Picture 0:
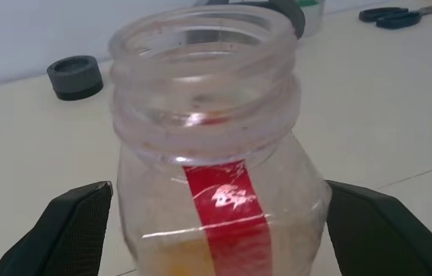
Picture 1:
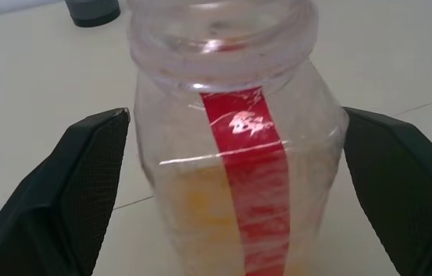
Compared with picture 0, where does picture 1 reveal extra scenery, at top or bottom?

Bottom

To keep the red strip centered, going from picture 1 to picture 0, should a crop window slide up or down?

Down

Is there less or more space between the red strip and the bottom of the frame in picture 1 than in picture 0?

More

